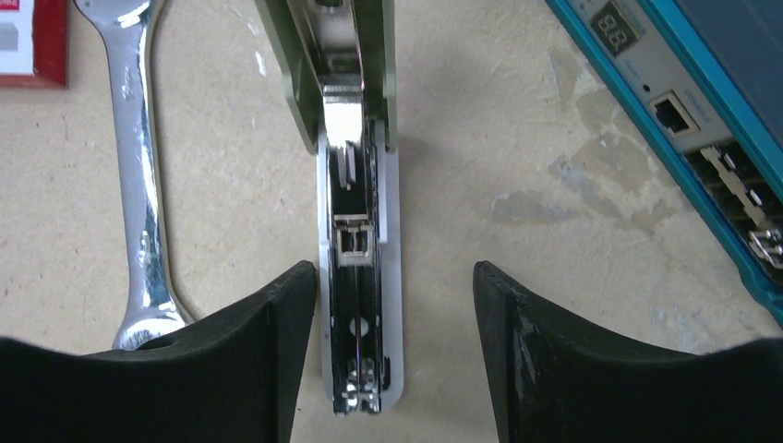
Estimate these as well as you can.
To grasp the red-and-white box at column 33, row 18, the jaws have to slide left.
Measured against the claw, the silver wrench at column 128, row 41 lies left.
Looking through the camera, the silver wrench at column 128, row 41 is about 15.0 centimeters away.
